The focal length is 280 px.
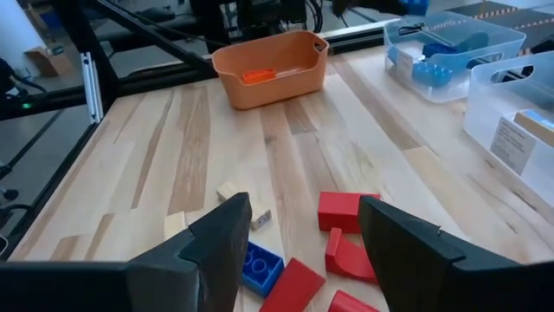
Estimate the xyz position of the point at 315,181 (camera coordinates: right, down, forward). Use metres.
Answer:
(0.040, 0.028, 0.355)

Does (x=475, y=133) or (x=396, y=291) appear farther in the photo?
(x=475, y=133)

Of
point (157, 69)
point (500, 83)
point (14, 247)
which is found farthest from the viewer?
point (157, 69)

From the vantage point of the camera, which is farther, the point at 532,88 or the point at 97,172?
the point at 97,172

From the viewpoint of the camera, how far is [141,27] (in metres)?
0.591

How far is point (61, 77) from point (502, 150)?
454.7 cm

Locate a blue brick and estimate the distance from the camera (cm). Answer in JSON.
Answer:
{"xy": [260, 266], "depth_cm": 25.9}

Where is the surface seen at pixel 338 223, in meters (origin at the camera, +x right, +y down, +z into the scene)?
(0.056, 0.064, 0.284)

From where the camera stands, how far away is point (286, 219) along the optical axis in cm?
31.6

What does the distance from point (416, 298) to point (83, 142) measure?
1.943 ft

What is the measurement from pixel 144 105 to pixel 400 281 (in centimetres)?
63.3

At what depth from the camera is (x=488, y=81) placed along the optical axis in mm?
365

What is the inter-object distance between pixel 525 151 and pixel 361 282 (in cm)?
22.1

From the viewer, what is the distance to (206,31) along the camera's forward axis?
92.0 cm

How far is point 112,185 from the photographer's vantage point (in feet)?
1.335

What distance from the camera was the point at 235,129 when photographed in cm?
47.7

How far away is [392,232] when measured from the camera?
8.2 centimetres

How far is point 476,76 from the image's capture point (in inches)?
13.97
